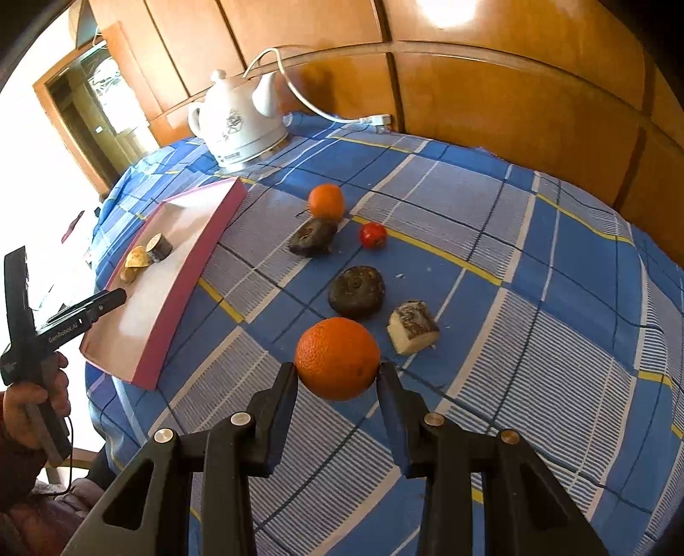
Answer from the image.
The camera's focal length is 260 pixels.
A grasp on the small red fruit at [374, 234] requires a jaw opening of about 2.4 cm.
